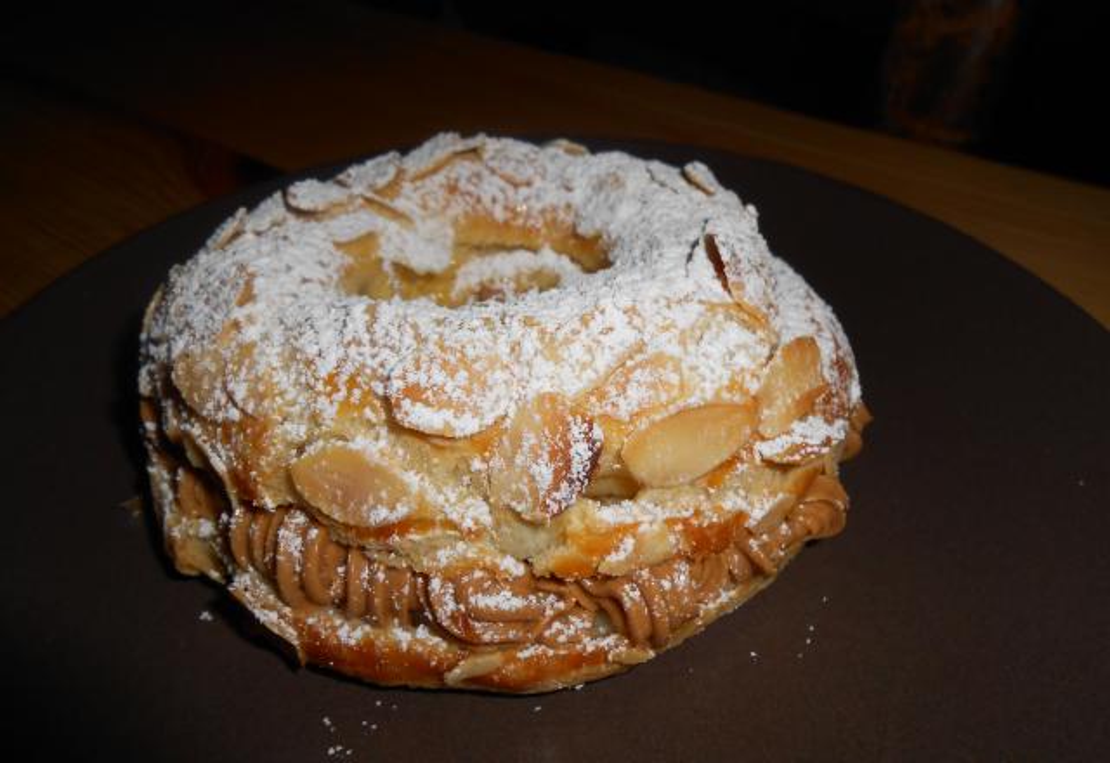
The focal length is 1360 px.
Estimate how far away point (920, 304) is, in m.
0.234
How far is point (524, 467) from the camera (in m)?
0.171
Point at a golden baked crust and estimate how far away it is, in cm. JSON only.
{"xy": [493, 411], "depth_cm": 17.2}
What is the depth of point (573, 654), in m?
0.179
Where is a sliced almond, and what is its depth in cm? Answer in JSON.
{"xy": [687, 443], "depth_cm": 17.5}
